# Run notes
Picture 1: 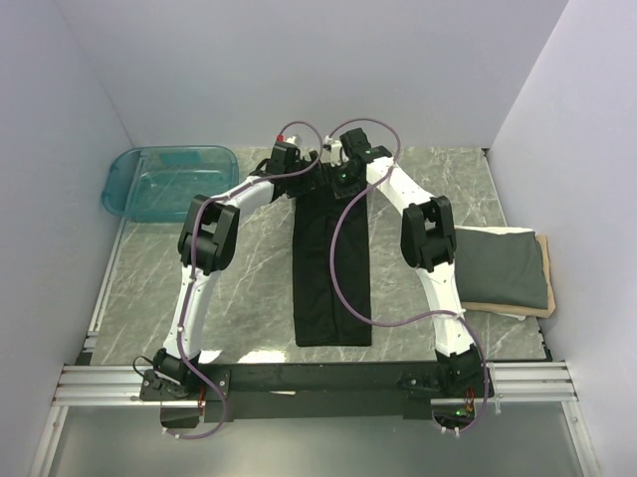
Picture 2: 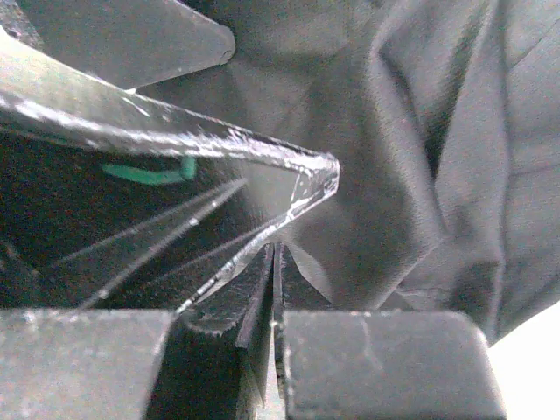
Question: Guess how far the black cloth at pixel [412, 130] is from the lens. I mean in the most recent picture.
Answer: 0.135 metres

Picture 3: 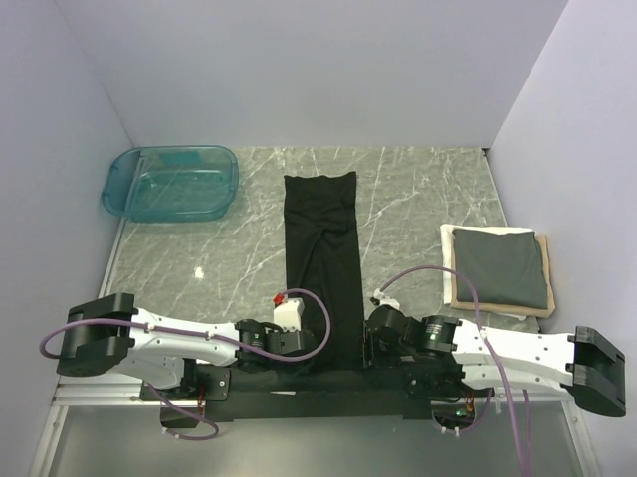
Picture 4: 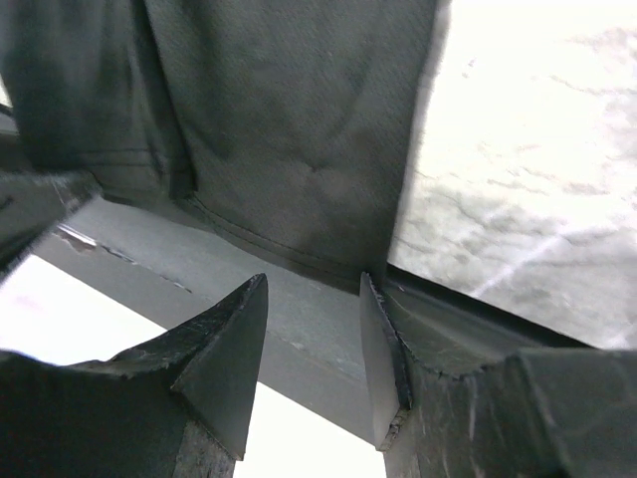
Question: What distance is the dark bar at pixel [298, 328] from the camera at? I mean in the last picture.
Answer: 0.189 metres

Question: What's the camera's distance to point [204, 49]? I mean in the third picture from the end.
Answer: 0.151 metres

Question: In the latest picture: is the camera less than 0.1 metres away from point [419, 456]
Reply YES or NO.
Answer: YES

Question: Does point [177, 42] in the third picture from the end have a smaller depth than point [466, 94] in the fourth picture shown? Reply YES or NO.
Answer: NO

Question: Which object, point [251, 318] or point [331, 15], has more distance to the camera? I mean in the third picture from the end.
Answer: point [331, 15]

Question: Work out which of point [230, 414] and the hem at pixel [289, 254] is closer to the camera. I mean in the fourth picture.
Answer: point [230, 414]

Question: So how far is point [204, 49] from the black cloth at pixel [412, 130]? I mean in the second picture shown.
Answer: 0.096 metres

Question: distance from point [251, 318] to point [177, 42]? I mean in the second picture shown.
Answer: 0.124 metres

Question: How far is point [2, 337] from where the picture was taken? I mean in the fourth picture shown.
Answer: 0.446 metres

